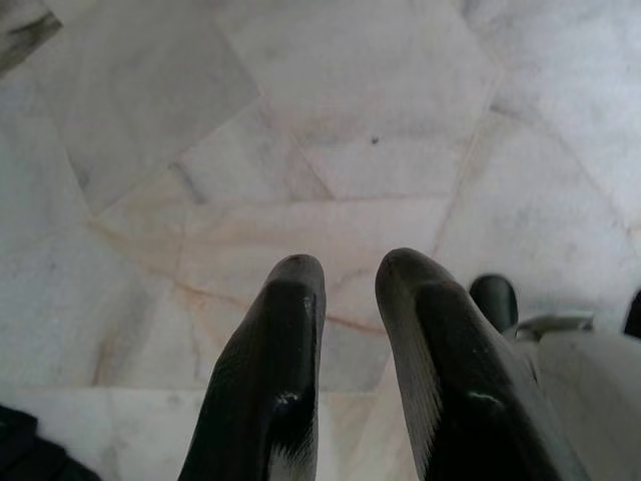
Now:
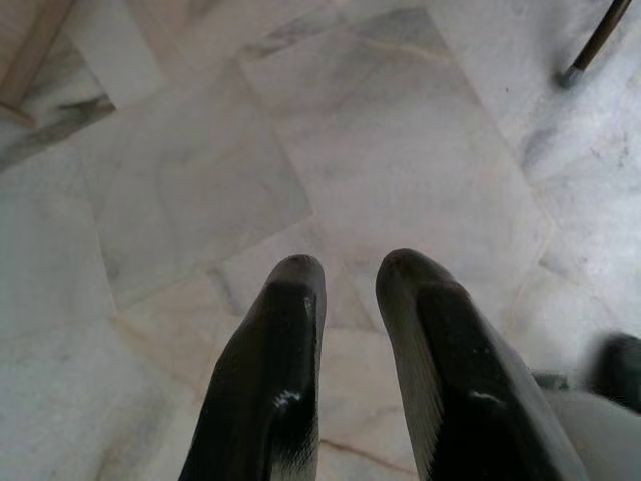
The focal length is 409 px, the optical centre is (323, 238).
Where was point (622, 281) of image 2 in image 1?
[576, 115]
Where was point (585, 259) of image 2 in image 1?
[537, 97]
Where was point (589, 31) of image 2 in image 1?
out of view
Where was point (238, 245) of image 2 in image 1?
[193, 135]
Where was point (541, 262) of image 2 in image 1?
[492, 107]
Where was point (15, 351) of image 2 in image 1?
[9, 269]
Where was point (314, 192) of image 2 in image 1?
[259, 72]
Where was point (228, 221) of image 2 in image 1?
[181, 114]
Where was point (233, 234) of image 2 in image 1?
[188, 126]
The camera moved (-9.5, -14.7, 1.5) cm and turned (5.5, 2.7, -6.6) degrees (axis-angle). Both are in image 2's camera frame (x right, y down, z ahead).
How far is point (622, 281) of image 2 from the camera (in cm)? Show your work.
Match in image 1: (576, 115)
Lens distortion: small
With the camera's turn undone = (576, 115) rotated by (-5.5, -2.7, 6.6) degrees = (555, 187)
Shift in y = 187 - 281 = -94 px
Pixels from centre = 187 - 238 = -51 px
Depth = (focal length * move down - pixels from centre * move ahead) / shift = (409 * (-14.7) - (-51) * 1.5) / (-94) = (-6012.3 - (-76.5)) / (-94) = -5935.8 / (-94) = 63.1 cm
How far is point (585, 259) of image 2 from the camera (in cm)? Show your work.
Match in image 1: (537, 97)
Lens distortion: small
With the camera's turn undone = (537, 97) rotated by (-5.5, -2.7, 6.6) degrees = (520, 165)
Shift in y = 165 - 259 = -94 px
Pixels from centre = 165 - 238 = -73 px
Depth = (focal length * move down - pixels from centre * move ahead) / shift = (409 * (-14.7) - (-73) * 1.5) / (-94) = (-6012.3 - (-109.5)) / (-94) = -5902.8 / (-94) = 62.8 cm
